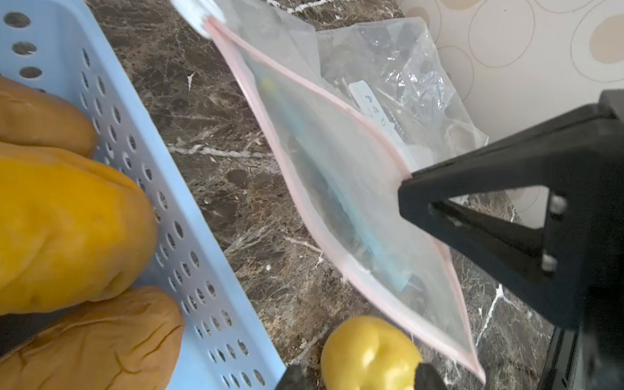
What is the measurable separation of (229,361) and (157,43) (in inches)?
9.15

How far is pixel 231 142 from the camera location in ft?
0.884

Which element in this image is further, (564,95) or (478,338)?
(564,95)

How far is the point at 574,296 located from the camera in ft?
0.295

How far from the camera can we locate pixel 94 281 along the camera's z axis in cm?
13.0

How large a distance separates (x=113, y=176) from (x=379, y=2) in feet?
1.592

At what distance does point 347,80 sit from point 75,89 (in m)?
0.261

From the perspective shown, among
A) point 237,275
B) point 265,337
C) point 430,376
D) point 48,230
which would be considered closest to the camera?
point 430,376

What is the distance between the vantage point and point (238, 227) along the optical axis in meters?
0.244

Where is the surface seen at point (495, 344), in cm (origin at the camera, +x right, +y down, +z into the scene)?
(21.3, 16.2, 33.2)

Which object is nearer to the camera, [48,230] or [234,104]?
[48,230]

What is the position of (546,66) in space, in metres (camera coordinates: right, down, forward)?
(0.371, -0.191, 0.450)

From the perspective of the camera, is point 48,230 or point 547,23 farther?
point 547,23

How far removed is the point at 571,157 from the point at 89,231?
161 mm

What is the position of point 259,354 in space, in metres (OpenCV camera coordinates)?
(-0.021, 0.063, 0.136)

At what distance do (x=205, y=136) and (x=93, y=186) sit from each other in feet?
0.434

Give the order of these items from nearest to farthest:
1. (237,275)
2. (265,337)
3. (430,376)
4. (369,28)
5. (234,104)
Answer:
1. (430,376)
2. (265,337)
3. (237,275)
4. (234,104)
5. (369,28)

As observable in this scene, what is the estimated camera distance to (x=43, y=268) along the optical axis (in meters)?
0.115

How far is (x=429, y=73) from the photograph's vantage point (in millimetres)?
452

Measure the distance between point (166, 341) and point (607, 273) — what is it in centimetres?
17.5

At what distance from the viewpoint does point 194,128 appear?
0.848 ft

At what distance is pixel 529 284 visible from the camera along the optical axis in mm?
103

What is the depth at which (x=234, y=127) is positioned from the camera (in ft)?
0.905
